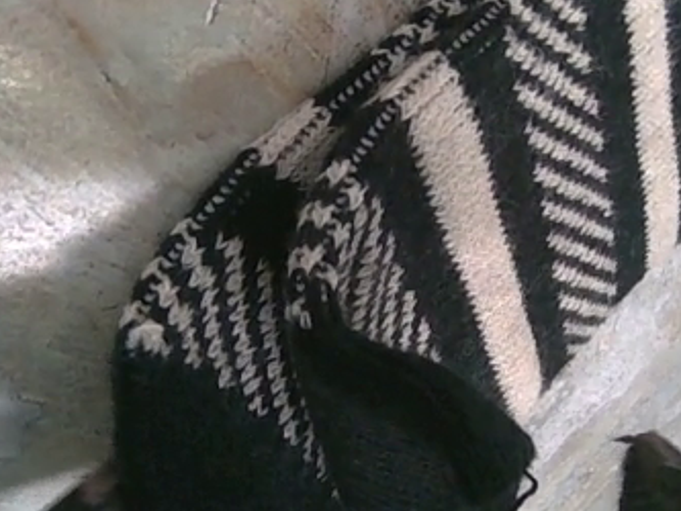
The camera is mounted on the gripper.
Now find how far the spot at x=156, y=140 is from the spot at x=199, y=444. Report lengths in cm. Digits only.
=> 3.7
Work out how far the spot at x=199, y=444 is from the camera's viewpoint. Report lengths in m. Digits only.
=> 0.098
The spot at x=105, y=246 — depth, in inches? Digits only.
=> 3.5
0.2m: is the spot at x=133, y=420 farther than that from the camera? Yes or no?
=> No.
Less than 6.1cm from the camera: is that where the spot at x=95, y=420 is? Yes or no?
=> No.
